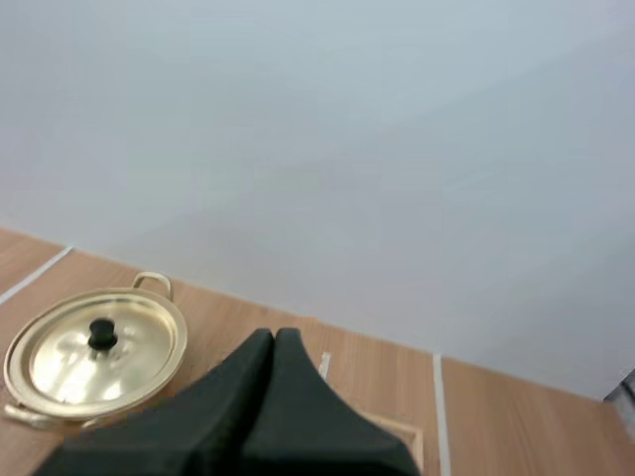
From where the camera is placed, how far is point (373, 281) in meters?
0.547

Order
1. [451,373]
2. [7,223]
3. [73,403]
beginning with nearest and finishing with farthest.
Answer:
[73,403] < [451,373] < [7,223]

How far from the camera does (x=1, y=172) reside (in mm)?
595

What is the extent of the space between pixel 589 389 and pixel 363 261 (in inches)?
15.39

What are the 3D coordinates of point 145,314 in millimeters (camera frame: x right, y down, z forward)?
(-208, 88, 456)

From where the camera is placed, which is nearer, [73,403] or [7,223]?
[73,403]

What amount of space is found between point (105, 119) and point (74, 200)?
0.536 feet

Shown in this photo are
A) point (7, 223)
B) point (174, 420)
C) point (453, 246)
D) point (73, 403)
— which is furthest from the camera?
point (7, 223)

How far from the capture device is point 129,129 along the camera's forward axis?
50.3cm

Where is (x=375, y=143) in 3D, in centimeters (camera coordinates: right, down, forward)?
(6.3, -11.3, 44.6)

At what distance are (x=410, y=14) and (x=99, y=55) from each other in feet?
1.185

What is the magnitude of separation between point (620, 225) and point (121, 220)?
668 mm

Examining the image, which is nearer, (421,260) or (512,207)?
(512,207)

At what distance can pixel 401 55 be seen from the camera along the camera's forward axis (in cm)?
39.5

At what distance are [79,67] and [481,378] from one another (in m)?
0.686

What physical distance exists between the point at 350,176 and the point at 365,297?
0.190 meters

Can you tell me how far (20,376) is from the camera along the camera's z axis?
360 mm

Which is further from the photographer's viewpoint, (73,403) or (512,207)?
(512,207)

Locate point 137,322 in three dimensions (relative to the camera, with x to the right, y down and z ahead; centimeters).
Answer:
(-21.2, 9.5, 44.4)

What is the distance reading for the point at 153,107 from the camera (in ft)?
1.570

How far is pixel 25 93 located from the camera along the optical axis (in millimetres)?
508

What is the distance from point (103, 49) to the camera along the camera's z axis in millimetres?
452

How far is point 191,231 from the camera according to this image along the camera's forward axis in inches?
22.45
